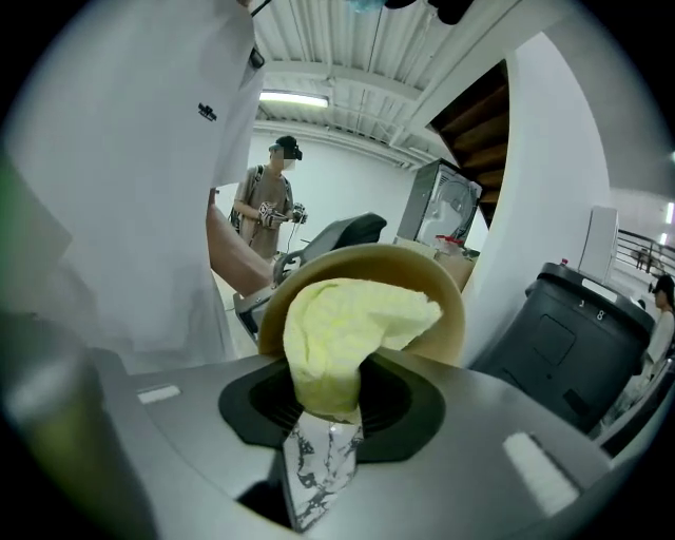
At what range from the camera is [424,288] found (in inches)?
2.93

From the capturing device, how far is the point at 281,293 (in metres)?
0.070

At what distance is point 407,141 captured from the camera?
2271 mm

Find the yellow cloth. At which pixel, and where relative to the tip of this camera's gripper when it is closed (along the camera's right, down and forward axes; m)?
(347, 328), offset (0.012, -0.021, -0.028)

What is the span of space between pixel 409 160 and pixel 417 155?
258mm

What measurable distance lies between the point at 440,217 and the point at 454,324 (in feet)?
5.207

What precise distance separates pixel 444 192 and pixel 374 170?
2.357 metres

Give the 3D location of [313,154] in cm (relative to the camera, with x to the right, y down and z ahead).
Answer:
(-50.8, -247.1, 305.0)

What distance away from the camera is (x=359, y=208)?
10.927 ft

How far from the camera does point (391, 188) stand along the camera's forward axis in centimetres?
319.2

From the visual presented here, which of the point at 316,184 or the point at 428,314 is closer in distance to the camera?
the point at 428,314

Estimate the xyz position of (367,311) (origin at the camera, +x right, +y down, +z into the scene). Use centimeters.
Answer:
(1.6, 2.3, 7.9)

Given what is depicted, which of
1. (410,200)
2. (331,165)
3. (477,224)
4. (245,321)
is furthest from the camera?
(331,165)

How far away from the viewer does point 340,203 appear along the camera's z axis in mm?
3319

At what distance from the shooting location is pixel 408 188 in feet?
10.379

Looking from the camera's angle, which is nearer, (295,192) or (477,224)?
(477,224)

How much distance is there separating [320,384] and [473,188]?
198.7 cm

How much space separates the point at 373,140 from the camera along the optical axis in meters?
2.664
